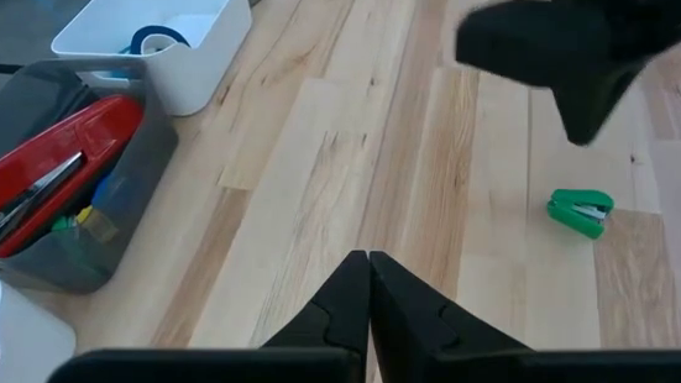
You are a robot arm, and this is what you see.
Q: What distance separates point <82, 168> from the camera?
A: 34.0 cm
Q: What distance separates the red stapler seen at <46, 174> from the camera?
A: 32.8 cm
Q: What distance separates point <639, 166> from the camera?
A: 31.3 cm
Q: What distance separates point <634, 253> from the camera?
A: 27.4 cm
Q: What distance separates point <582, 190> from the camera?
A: 28.9 cm
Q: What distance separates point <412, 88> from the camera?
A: 39.5 cm
